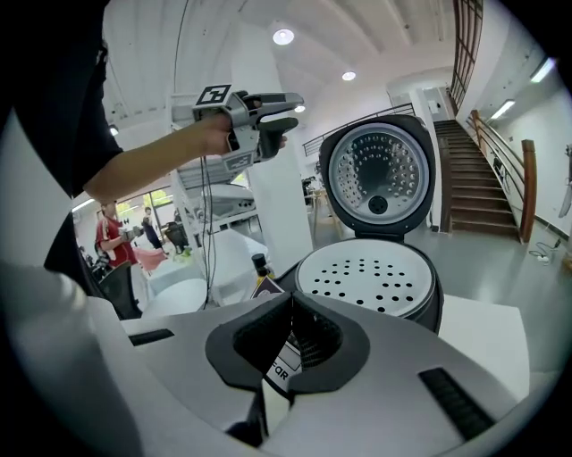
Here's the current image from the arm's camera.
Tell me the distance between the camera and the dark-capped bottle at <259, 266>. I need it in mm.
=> 318
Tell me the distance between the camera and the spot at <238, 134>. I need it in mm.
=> 171
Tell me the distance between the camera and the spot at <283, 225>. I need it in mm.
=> 804
